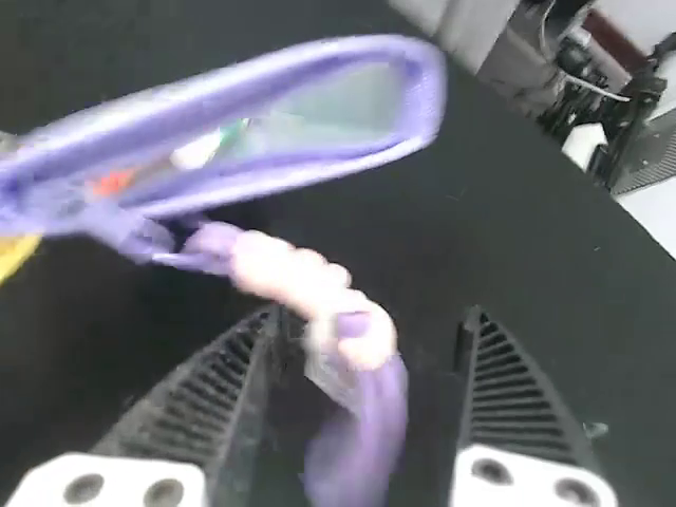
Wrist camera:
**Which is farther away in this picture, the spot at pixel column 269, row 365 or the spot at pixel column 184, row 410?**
spot at pixel column 269, row 365

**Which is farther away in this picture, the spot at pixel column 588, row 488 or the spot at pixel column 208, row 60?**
spot at pixel column 208, row 60

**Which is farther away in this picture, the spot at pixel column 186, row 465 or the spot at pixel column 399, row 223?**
spot at pixel column 399, row 223

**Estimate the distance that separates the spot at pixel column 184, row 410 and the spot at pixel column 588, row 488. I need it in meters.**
0.071

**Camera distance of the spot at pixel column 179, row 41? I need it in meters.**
0.323

